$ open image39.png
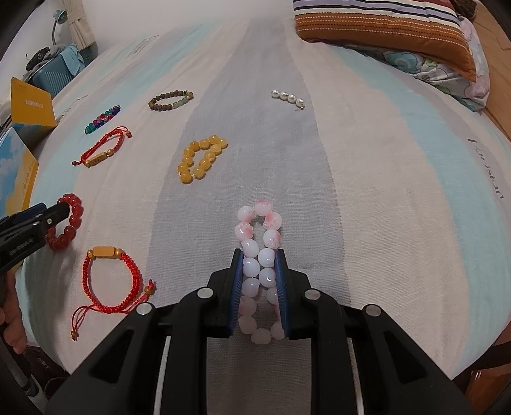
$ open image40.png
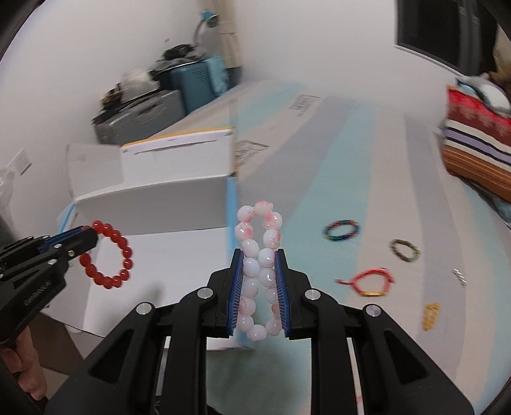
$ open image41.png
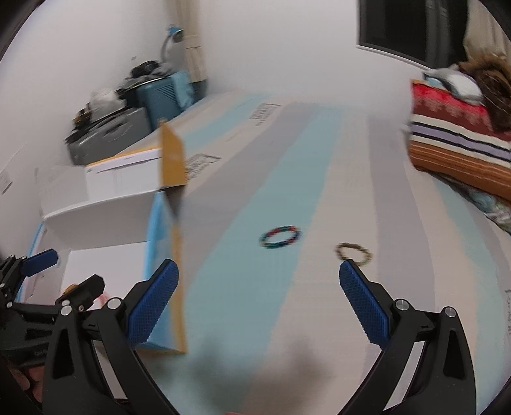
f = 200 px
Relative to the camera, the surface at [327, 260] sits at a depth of 33.2 cm.
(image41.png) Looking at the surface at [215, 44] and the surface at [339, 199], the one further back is the surface at [215, 44].
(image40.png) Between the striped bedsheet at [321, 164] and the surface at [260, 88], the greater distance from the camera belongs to the surface at [260, 88].
